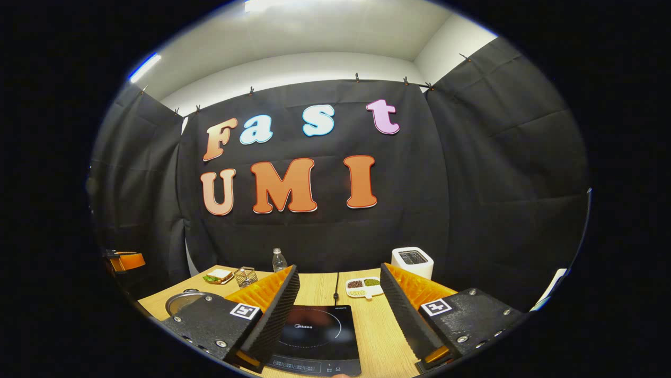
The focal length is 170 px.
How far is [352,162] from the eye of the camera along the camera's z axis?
92.0cm

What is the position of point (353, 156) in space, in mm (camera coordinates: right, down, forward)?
(98, -206, 925)

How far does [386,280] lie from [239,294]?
0.116 metres

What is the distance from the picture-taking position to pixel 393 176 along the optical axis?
2.993 ft

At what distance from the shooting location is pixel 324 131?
95.2 centimetres

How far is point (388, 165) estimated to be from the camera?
0.923 meters

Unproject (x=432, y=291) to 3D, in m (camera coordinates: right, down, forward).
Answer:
(0.065, 0.077, 0.080)

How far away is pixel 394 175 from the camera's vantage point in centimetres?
91.3

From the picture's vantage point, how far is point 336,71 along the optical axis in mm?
1131

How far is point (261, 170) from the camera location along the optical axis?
2.958 feet

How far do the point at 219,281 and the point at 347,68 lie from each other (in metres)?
1.939

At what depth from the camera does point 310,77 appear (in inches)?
43.45

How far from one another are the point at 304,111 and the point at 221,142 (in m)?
0.589

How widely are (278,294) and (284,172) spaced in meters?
0.871

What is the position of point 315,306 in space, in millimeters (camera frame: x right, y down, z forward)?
(-67, 430, 426)

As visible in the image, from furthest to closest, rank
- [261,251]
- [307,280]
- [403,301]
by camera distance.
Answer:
[261,251] > [307,280] > [403,301]

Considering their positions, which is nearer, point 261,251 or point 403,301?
point 403,301

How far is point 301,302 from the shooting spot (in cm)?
50.6

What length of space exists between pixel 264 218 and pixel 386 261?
73.7cm

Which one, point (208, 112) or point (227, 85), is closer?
point (208, 112)

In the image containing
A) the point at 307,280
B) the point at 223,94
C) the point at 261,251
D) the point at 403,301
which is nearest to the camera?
the point at 403,301

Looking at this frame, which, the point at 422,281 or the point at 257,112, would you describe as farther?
the point at 257,112

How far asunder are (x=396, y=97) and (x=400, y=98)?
0.033 meters
